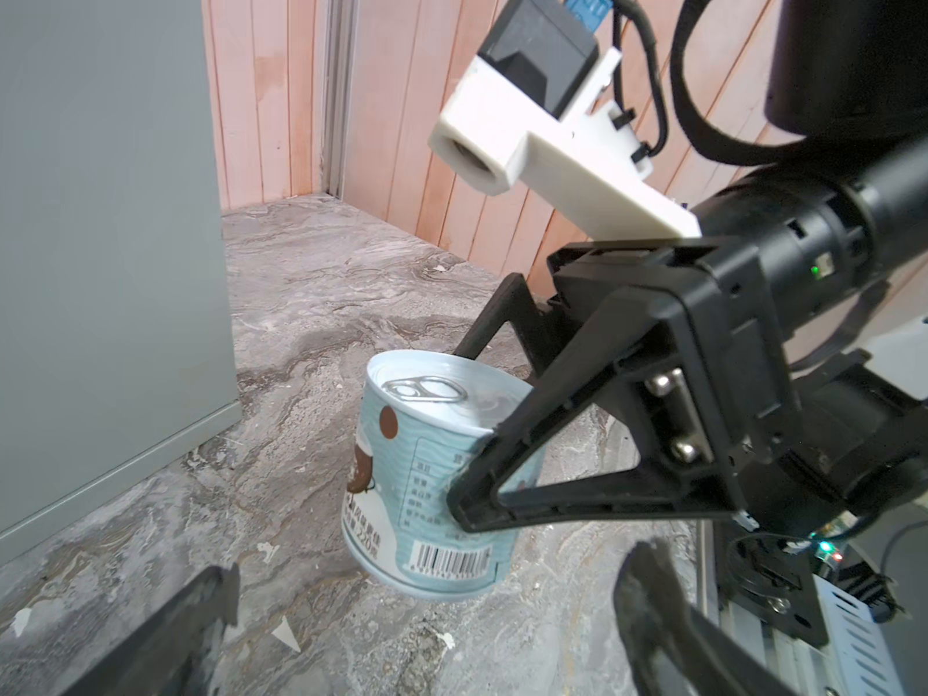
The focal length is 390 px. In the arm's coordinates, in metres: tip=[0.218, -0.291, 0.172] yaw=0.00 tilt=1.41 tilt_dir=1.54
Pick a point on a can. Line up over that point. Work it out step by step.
Can: pixel (437, 399)
Going straight down, the gripper lands: below the picture
Offset right in the picture ≈ 0.008 m
Offset up in the picture ≈ 0.063 m
Picture right, in the arm's axes = (cos(yaw), sin(yaw)) = (cos(0.00), sin(0.00)) = (1.000, 0.000)
Picture up, in the arm's axes = (-sin(yaw), cos(yaw)) = (0.000, 1.000)
Move = offset right × picture right + offset up × picture up = 0.008 × (1.000, 0.000) + 0.063 × (0.000, 1.000) = (0.008, 0.063) m
Target = tip + move = (0.218, -0.291) + (0.008, 0.063) = (0.226, -0.228) m
Distance to move = √(0.008² + 0.063²) = 0.064 m
Lined up before moving (within 0.02 m)? 0.064 ≥ 0.02, so no
